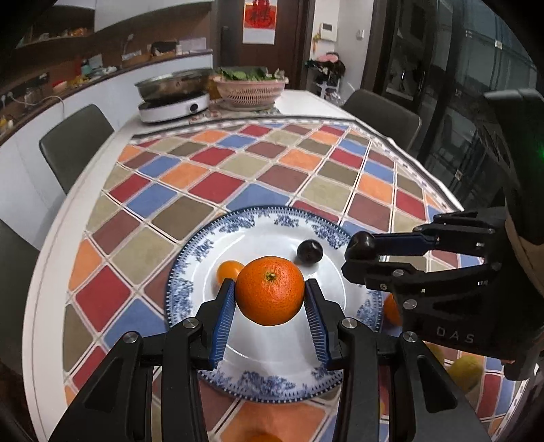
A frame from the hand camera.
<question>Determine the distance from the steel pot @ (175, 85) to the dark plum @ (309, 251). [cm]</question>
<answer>about 58.2 cm</answer>
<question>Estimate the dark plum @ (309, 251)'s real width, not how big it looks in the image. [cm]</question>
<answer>about 2.8 cm</answer>
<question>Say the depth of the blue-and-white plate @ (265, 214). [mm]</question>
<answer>about 258 mm</answer>
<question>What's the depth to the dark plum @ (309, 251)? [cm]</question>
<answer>about 21.2 cm</answer>
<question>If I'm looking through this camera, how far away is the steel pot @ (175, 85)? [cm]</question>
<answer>about 44.5 cm</answer>
